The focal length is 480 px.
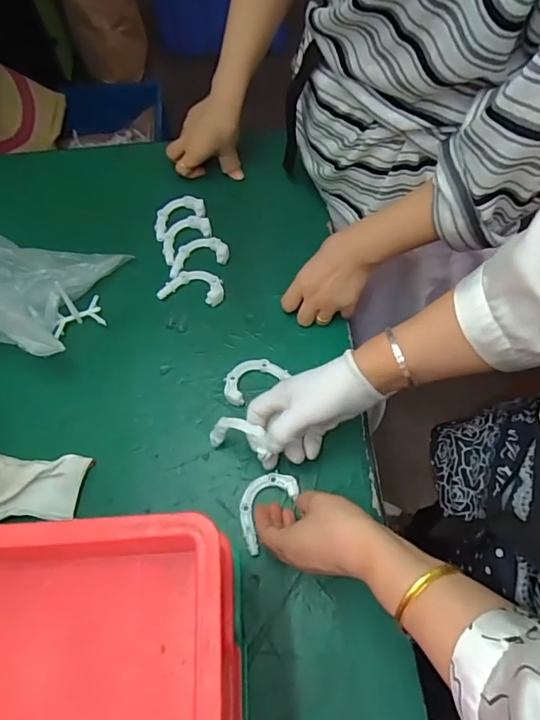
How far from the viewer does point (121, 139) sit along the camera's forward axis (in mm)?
1774

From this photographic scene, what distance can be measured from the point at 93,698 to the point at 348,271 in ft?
1.44

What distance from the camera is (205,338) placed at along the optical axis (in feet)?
1.98

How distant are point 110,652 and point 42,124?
166.2 cm

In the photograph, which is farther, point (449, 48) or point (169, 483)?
point (169, 483)

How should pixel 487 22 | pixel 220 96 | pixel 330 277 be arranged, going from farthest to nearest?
pixel 220 96, pixel 330 277, pixel 487 22

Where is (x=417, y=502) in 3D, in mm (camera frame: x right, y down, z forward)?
(379, 363, 1228)

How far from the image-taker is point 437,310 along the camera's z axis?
1.328 ft

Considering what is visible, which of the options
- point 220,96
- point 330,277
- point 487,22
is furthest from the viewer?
point 220,96

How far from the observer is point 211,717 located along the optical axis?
0.24 m

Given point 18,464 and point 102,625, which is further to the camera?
point 18,464

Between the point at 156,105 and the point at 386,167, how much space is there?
1.43 meters

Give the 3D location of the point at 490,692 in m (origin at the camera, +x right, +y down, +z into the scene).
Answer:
(0.122, 0.184, 0.266)

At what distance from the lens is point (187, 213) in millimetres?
676

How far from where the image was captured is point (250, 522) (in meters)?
0.50

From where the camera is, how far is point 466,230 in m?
0.44

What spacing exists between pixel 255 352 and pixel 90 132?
1.60 m

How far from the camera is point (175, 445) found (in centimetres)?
54.6

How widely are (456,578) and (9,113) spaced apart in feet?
5.69

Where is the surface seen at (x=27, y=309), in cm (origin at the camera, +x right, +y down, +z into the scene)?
(-28.8, -6.0, 57.4)

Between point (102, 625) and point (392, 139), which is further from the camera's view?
point (392, 139)

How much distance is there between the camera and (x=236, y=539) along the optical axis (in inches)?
19.67

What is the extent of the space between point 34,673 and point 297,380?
0.29m
